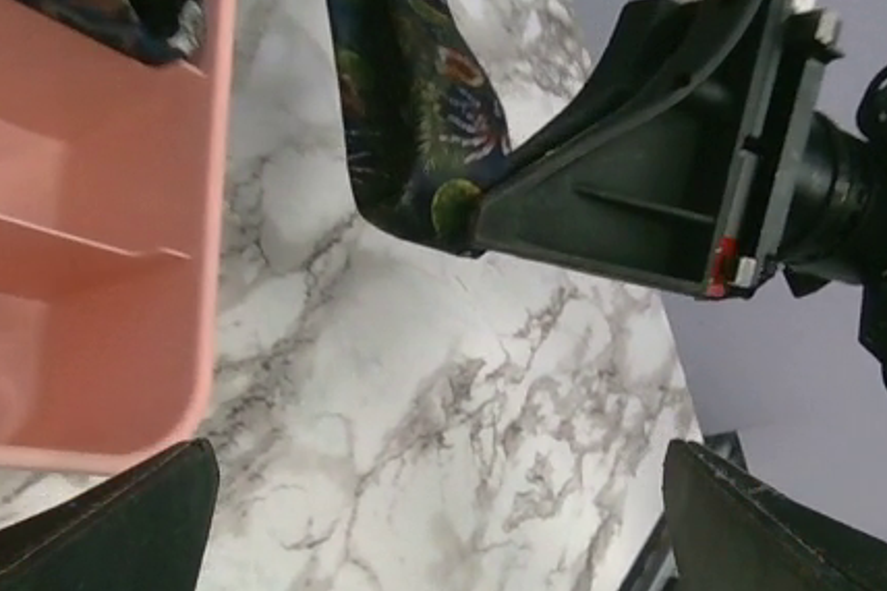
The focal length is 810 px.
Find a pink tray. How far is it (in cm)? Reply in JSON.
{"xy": [13, 181], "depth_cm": 27.3}
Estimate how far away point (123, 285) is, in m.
0.247
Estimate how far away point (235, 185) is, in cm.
35.3
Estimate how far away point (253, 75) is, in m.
0.372
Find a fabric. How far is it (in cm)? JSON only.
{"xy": [423, 113], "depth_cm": 24.5}
